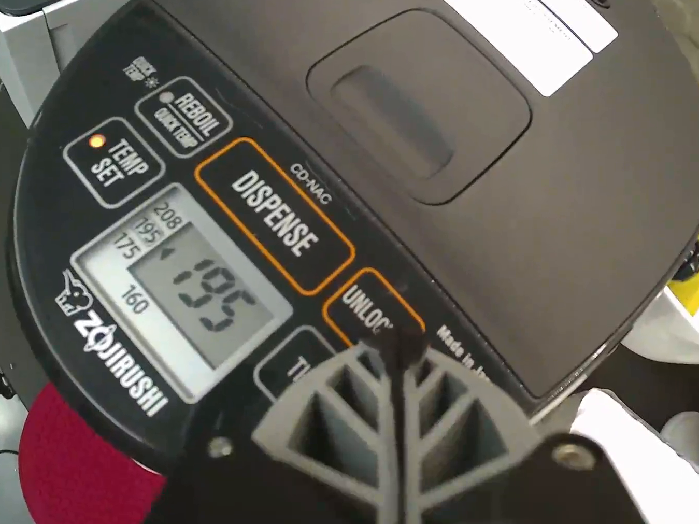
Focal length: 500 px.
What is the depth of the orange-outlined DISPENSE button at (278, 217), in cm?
12.8
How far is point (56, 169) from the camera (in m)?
0.118
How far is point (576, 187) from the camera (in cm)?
16.1
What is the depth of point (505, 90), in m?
0.165
